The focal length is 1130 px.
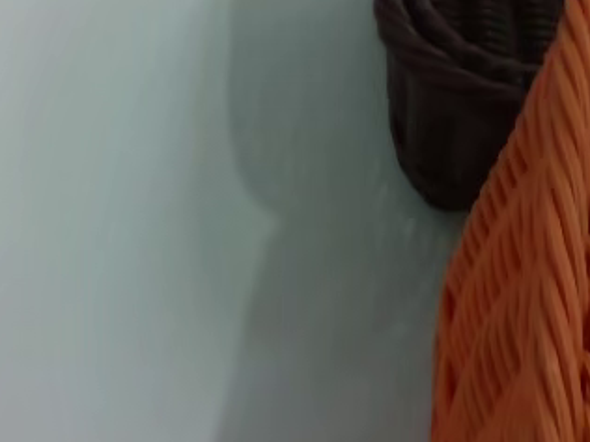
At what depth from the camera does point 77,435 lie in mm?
338

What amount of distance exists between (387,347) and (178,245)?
7.8 cm

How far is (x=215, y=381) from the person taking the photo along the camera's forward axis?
0.355 metres

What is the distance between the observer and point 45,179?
395 mm

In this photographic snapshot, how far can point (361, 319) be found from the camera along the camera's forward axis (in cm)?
37.7

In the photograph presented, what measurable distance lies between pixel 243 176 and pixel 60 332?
9.1 centimetres

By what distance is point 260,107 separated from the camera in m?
0.430

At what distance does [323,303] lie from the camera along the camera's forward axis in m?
0.379

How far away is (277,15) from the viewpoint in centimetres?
46.2

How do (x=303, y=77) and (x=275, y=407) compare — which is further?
(x=303, y=77)

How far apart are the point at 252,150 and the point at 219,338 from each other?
0.270ft

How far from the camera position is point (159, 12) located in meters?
0.454

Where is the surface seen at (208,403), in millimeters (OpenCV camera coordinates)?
(-27, 57, 350)

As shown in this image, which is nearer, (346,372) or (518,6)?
(346,372)

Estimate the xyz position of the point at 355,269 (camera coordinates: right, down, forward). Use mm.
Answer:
(21, 17, 389)

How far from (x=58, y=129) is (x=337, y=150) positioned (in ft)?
0.335
